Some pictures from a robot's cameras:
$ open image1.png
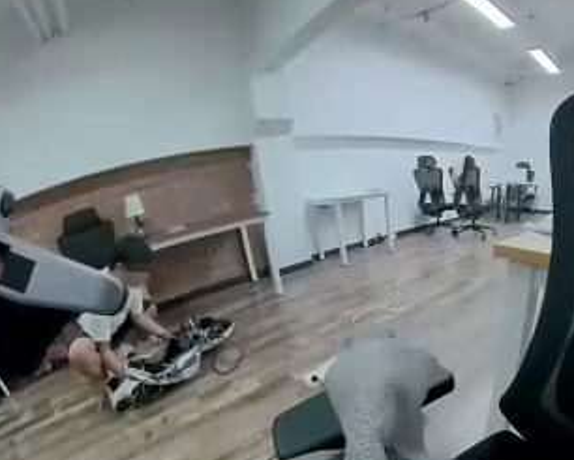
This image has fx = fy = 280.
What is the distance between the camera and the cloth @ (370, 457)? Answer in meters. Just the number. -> 0.07
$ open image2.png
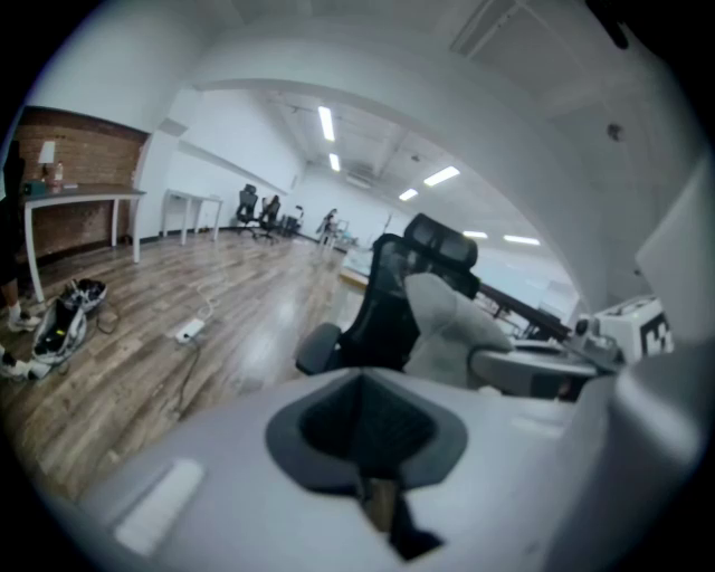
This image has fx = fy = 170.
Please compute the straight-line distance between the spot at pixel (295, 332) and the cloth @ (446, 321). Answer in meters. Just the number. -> 1.40
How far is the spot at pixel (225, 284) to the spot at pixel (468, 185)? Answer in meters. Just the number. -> 5.24
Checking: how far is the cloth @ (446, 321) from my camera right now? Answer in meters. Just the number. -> 0.13
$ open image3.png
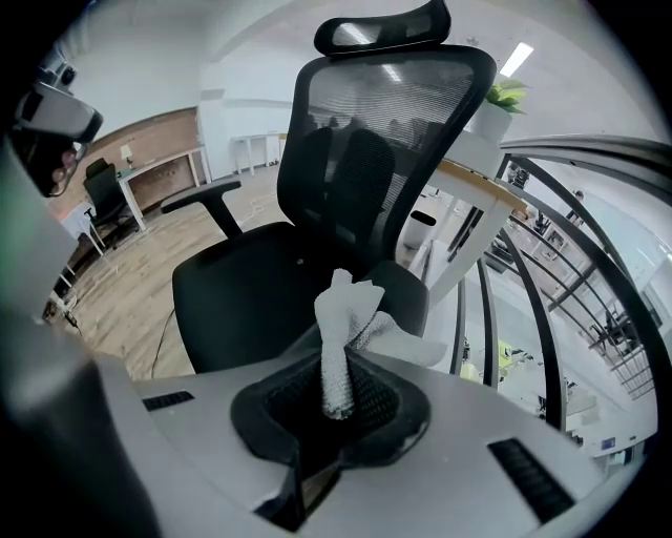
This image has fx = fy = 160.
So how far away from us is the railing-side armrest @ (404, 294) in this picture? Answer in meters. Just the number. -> 0.16
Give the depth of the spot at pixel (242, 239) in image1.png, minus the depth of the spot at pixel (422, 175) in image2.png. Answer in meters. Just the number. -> -1.04
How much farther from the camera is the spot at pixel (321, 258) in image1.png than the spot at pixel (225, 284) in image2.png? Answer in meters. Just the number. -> 1.92
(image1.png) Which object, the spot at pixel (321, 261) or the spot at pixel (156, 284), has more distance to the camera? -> spot at pixel (321, 261)
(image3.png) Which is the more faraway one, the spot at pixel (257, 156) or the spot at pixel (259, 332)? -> spot at pixel (257, 156)
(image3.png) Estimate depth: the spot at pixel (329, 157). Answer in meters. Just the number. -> 0.33
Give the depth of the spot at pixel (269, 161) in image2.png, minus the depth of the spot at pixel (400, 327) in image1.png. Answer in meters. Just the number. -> 1.75
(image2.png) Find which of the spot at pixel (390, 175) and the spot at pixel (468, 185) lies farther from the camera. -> spot at pixel (390, 175)
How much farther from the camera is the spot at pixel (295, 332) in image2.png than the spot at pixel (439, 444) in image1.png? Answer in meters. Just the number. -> 0.67
